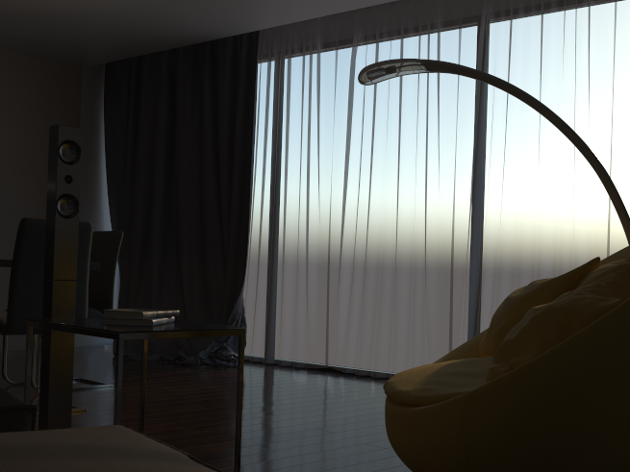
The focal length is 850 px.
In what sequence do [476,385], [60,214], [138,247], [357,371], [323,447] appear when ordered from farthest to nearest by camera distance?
[138,247], [357,371], [323,447], [60,214], [476,385]

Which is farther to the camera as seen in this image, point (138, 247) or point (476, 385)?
point (138, 247)

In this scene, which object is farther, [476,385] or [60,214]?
[60,214]

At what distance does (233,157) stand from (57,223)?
3.70 meters

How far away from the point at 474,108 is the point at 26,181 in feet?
13.1

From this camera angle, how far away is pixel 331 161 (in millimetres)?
6365

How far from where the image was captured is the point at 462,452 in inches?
93.3

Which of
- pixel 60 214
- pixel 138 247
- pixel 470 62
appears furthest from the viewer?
pixel 138 247

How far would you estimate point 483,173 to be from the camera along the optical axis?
5488 mm

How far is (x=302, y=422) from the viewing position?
4.20m

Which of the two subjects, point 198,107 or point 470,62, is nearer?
point 470,62

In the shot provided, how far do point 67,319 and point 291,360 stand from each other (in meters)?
3.75

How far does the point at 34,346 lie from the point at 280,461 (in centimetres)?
222

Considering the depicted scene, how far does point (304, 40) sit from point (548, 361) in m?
4.80

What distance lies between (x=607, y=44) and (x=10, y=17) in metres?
4.19

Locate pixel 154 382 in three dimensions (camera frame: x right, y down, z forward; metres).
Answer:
(-1.03, 0.95, 5.57)

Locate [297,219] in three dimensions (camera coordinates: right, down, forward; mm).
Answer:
(-128, -125, 6623)

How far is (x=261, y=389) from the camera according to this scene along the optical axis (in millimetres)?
5317

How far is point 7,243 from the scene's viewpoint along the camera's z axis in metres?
7.34

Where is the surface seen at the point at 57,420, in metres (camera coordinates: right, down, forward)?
(-0.96, 0.69, 3.25)

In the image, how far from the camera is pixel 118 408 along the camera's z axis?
2482mm

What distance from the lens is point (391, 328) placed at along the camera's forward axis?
5951mm

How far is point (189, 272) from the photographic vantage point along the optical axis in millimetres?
7107
